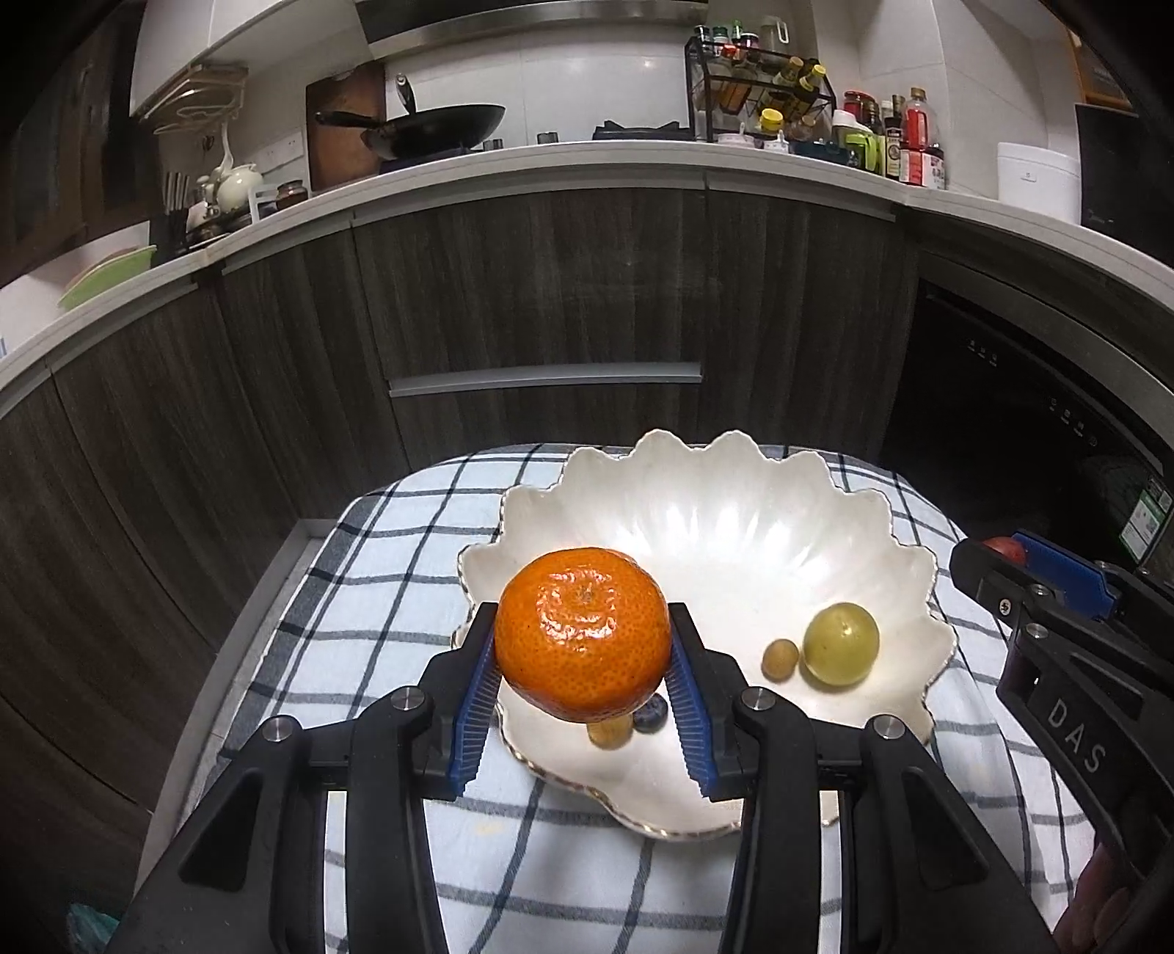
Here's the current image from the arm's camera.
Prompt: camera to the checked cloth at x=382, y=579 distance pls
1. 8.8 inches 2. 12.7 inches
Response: 2. 12.7 inches

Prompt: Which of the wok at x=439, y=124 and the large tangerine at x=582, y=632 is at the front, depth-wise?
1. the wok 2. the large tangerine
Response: 2. the large tangerine

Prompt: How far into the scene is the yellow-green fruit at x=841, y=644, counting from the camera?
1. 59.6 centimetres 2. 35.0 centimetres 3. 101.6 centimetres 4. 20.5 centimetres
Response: 4. 20.5 centimetres

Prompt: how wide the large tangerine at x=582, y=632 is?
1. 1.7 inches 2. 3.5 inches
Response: 1. 1.7 inches

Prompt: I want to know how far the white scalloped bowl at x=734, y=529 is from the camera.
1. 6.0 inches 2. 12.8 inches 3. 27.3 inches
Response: 2. 12.8 inches

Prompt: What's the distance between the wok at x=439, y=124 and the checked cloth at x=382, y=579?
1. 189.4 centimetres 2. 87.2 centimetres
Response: 2. 87.2 centimetres

